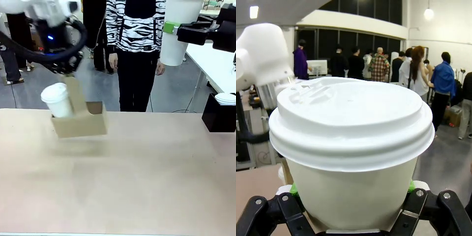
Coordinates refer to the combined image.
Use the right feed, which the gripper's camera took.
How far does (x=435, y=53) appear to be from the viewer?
6.432 metres

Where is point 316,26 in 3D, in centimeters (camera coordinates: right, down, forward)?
(-134.5, -338.3, 593.1)

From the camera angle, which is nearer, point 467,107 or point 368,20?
point 467,107

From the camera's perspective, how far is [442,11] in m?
5.516

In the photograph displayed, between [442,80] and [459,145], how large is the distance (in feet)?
4.300

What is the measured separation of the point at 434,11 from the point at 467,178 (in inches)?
257.55

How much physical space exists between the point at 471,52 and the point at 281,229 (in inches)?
267.94

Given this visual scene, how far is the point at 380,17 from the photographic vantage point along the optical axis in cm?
677.7

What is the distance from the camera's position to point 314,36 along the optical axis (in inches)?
240.82

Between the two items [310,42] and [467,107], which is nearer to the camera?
[467,107]

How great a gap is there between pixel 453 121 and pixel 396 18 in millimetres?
5531

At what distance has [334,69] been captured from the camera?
4.273 m

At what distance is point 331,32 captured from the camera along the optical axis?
631.0cm

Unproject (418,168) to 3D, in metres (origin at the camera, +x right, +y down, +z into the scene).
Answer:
(0.945, 0.730, 2.415)

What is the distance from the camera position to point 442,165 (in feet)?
8.159

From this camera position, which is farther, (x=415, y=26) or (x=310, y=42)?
(x=415, y=26)

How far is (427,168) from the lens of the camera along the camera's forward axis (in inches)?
95.02
